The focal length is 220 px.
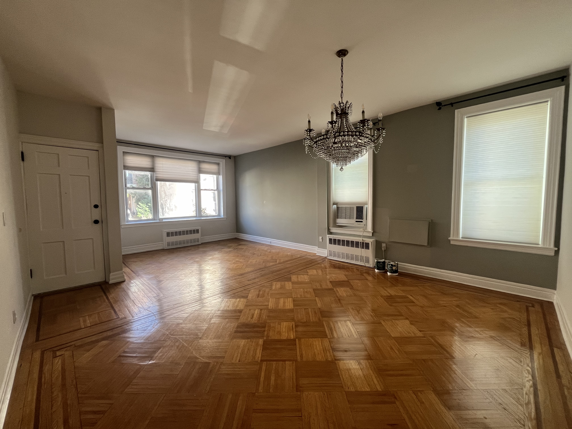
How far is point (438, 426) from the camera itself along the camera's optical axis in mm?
1232

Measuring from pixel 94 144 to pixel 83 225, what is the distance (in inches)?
47.5

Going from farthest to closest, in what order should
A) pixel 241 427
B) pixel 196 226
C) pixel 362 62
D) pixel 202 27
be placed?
pixel 196 226, pixel 362 62, pixel 202 27, pixel 241 427

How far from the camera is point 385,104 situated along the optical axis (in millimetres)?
3396

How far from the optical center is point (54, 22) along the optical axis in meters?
1.75

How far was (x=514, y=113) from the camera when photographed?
2.81m

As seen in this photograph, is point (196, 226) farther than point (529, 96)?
Yes

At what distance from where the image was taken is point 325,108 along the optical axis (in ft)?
11.5

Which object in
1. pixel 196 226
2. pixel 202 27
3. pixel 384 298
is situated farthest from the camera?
pixel 196 226

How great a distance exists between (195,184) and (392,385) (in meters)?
6.41

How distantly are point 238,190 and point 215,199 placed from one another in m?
0.79

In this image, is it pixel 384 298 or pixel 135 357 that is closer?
pixel 135 357

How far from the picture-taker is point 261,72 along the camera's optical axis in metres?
2.46

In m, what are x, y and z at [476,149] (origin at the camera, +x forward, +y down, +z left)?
(3.09, -0.89, -2.62)

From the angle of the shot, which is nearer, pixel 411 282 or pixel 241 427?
pixel 241 427

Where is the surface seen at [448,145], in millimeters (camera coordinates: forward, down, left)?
(3287, -1003, -2376)

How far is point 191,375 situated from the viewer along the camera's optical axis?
1.63m

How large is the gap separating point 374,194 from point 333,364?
10.1 ft

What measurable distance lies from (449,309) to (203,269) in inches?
145

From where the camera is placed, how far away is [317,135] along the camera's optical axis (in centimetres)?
486

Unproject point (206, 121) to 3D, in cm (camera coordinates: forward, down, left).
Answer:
(396, -164, 139)

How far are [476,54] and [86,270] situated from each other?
5562 millimetres

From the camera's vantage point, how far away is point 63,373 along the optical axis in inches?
65.5
